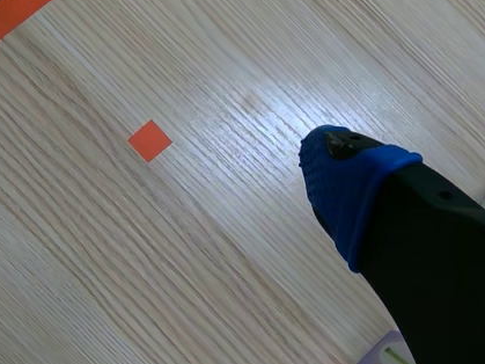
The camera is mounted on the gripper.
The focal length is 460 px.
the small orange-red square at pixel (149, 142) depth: 10.9 inches.
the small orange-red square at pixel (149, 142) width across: 0.7 inches.
